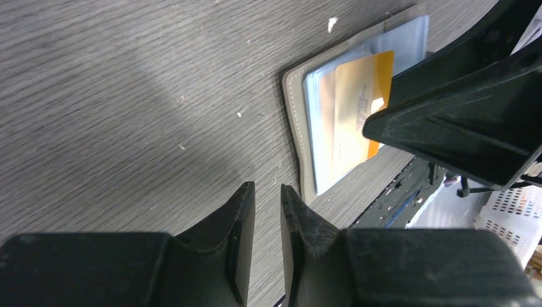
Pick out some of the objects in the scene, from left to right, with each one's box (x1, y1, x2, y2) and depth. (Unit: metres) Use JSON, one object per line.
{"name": "light blue paper", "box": [304, 15, 429, 195], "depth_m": 0.221}
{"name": "white plastic basket", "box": [475, 186, 542, 268], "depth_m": 0.624}

